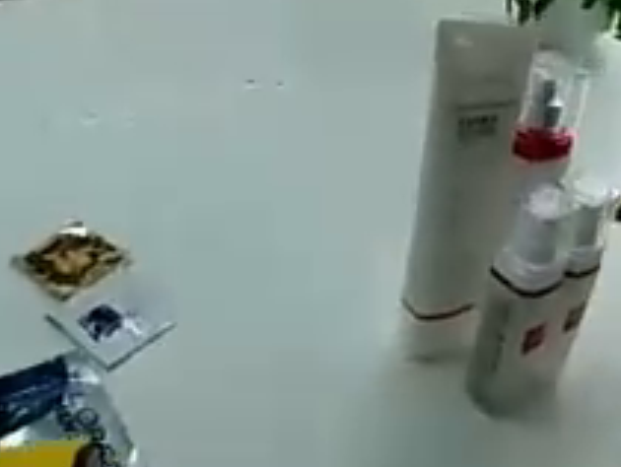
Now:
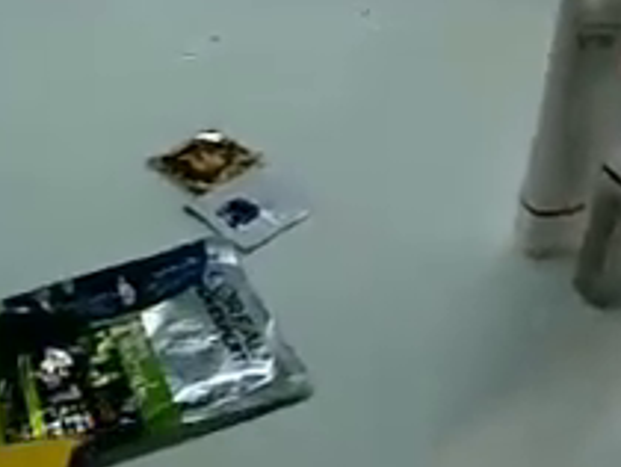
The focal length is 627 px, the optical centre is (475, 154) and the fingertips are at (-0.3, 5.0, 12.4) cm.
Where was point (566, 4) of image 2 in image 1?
[441, 85]
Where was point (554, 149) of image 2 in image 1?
[435, 246]
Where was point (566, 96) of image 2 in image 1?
[445, 187]
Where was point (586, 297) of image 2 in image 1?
[480, 404]
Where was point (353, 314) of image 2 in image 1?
[226, 437]
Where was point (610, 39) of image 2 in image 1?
[494, 121]
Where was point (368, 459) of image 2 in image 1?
out of view
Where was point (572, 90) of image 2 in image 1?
[452, 180]
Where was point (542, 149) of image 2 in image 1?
[422, 246]
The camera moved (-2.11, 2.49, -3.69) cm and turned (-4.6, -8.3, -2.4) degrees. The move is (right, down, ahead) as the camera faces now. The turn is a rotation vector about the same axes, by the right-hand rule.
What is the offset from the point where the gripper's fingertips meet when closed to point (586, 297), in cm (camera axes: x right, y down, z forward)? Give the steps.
Same point in image 1: (480, 404)
Lens distortion: too large to triangulate
Depth by eye ≈ 36.0 cm
Right of the camera ≈ 6.6 cm
Down from the camera ≈ 8.4 cm
From the fingertips = (right, down, depth) − fingertips = (6.6, 8.4, 36.0) − (-0.3, 5.0, 12.4) = (6.9, 3.4, 23.6) cm
Between the fingers? no
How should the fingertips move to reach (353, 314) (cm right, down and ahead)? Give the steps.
Same point in image 1: (226, 437)
Lens distortion: too large to triangulate
Depth by eye ≈ 32.0 cm
Right of the camera ≈ -6.5 cm
Down from the camera ≈ 8.5 cm
From the fingertips = (right, down, depth) − fingertips = (-6.5, 8.5, 32.0) − (-0.3, 5.0, 12.4) = (-6.2, 3.5, 19.6) cm
Between the fingers? no
